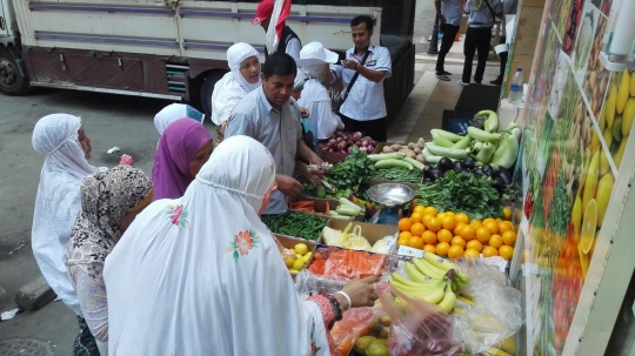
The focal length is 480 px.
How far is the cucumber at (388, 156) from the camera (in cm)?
477.9
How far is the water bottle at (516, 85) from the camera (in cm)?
512.5
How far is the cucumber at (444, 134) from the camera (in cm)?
492.0
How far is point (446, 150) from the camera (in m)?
4.586
